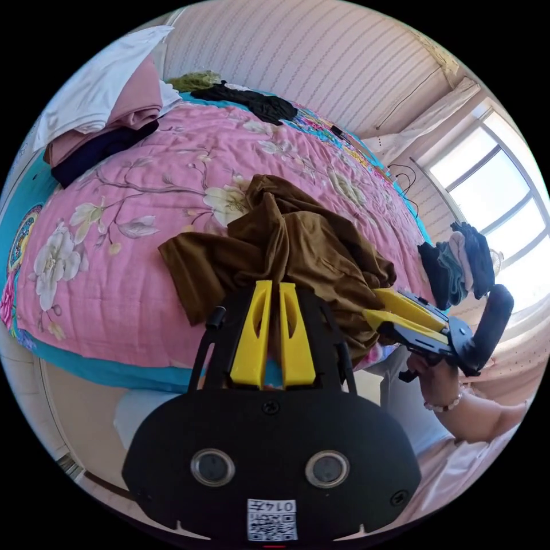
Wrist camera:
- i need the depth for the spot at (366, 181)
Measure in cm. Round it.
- 58 centimeters
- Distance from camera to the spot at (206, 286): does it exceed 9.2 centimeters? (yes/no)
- Yes
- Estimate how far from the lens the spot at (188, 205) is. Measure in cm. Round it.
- 19 centimeters
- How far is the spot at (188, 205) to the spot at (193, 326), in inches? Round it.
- 6 inches
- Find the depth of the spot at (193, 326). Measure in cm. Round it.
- 16 centimeters
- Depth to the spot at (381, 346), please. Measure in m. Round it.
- 0.29 meters
